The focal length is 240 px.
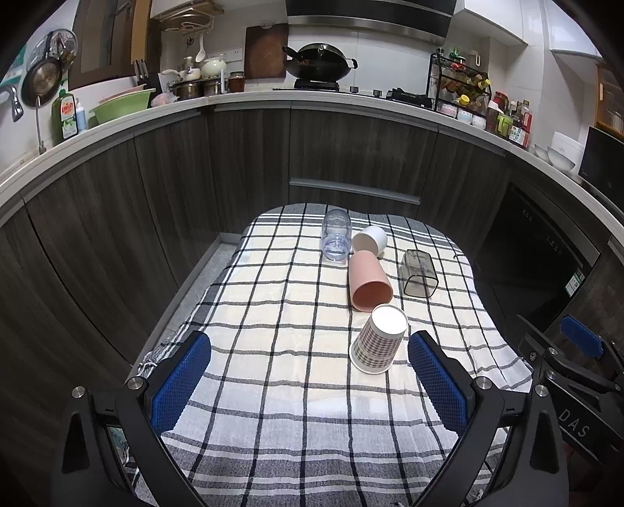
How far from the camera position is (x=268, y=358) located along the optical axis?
33.7 cm

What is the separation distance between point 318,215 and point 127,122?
0.644 m

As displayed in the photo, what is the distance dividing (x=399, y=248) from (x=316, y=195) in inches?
22.61

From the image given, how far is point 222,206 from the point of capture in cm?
114.6

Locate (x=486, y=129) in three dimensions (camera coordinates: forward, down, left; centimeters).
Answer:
(85.9, -72.6, -94.5)

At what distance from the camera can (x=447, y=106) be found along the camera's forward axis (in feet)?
2.868

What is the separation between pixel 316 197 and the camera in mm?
1050

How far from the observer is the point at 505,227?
79.9cm

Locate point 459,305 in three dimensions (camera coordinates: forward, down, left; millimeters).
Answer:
(439, 86, -322)

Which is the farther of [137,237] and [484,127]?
[484,127]

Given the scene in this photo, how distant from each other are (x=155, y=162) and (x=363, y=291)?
763mm

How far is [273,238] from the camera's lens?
1.899ft

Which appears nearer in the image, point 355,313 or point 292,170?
point 355,313

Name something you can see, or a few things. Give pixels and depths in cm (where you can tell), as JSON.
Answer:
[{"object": "white cup", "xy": [369, 241], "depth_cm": 49.9}, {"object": "clear cup", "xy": [336, 238]}, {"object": "pink cup", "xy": [369, 281], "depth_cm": 38.4}, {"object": "square smoky cup", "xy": [419, 273], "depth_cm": 43.0}, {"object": "checked paper cup", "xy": [379, 339], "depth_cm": 28.8}, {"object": "cloth-covered counter", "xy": [273, 390], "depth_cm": 29.6}]

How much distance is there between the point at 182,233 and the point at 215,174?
0.339 metres

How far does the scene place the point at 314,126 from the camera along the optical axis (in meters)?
0.841

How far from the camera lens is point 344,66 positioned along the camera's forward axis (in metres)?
0.811

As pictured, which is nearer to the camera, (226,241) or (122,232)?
(122,232)
